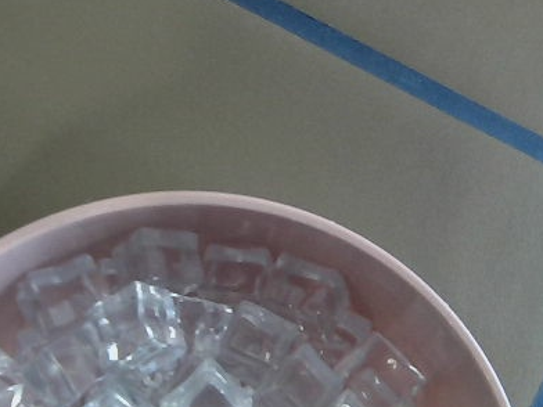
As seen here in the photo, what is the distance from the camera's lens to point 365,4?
0.914 feet

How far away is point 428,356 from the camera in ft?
0.698

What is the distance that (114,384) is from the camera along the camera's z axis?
0.682 ft

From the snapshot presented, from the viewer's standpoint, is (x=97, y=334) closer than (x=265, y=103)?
Yes

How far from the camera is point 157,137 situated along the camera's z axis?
267 mm

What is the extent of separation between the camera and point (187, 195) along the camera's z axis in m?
0.173

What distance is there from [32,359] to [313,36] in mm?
171

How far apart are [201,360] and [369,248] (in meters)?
0.076

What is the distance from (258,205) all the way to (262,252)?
5.6 centimetres

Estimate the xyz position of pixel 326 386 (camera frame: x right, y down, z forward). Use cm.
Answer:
(1.9, 6.3, 22.3)

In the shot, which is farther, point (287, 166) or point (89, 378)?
point (287, 166)

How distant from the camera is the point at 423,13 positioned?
0.283 metres

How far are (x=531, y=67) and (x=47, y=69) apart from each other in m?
0.210

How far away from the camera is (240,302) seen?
0.744 feet

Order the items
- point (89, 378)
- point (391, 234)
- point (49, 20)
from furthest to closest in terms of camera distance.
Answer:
point (391, 234) > point (49, 20) > point (89, 378)

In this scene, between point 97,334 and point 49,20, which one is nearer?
point 97,334

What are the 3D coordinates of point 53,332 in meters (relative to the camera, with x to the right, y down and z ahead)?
(-0.072, 0.043, 0.209)

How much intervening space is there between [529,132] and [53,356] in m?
0.221

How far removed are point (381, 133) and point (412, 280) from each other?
0.111 meters

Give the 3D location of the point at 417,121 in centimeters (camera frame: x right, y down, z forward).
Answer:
(6.4, -3.6, 28.4)

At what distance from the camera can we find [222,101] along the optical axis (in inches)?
10.67

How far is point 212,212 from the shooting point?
189mm

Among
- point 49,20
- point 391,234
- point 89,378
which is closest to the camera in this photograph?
point 89,378
